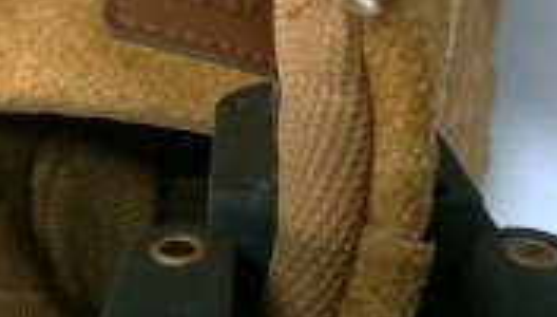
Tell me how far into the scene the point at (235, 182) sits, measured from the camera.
8 centimeters
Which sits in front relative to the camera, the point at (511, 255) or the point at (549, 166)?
the point at (511, 255)
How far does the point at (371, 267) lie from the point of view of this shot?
7 centimeters
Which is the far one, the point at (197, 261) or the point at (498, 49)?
the point at (498, 49)
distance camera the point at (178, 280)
7 centimeters
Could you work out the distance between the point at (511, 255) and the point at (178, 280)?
4 centimeters
